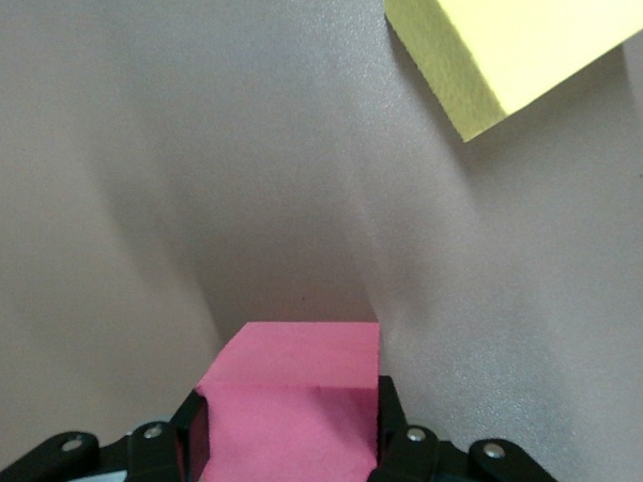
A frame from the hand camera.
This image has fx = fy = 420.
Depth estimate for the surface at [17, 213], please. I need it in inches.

8.0 inches.

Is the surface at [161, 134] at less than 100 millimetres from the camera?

No.

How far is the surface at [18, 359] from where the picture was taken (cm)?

21.6 centimetres.

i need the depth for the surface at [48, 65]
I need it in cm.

19.0 centimetres.

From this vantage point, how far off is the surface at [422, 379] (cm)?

17.9 centimetres.

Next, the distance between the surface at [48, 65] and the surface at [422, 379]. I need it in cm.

22.0 centimetres.

